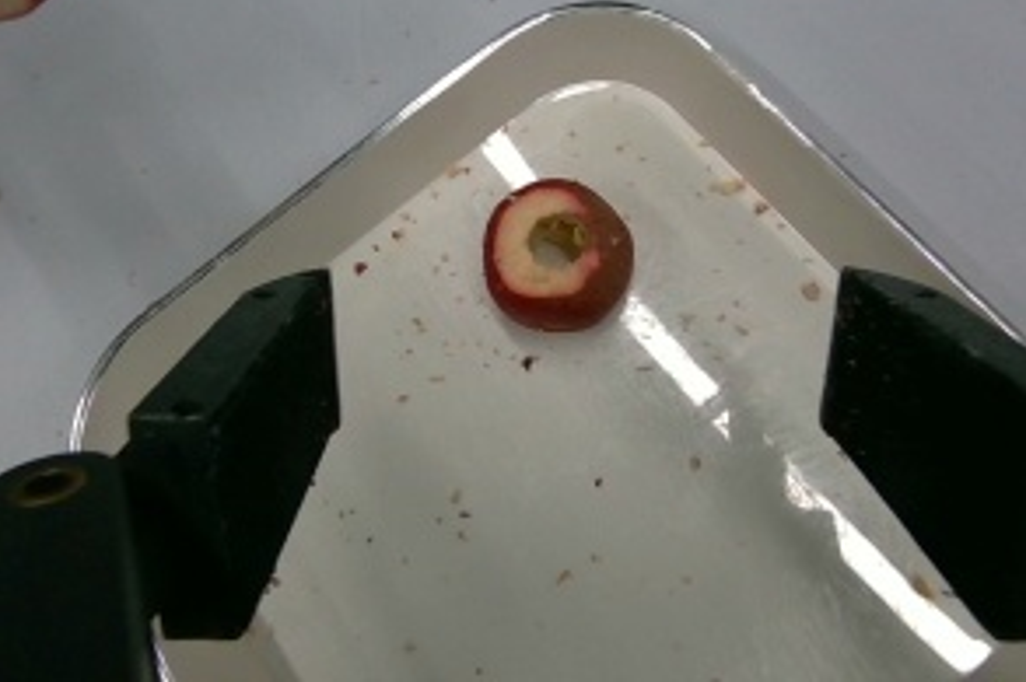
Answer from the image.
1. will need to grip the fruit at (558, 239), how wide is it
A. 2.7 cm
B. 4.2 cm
A
